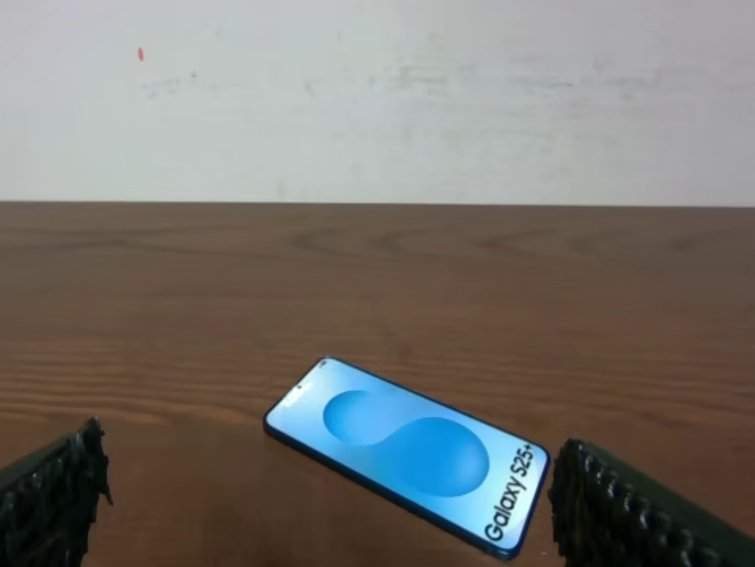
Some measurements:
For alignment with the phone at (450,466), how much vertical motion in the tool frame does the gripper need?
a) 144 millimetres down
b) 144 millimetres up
a)

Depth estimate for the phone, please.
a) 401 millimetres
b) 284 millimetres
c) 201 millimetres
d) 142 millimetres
b)

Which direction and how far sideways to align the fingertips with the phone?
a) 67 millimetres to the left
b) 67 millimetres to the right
b)

